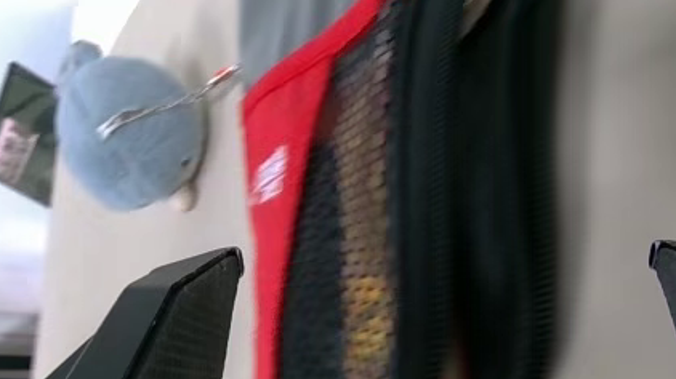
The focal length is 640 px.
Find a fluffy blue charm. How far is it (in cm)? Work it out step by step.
Pixel: (138, 163)
Endpoints: (57, 113), (201, 156)
Span in pixels = sqrt((201 - 57)**2 + (156 - 113)**2) = 150 px
Physical span ~ 7.7 cm
Distance from the camera = focal length * physical span / span in pixels = 640 * 7.7 / 150 = 32.9 cm
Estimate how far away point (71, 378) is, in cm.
6.5
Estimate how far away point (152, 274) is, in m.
0.087
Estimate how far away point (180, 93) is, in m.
0.336
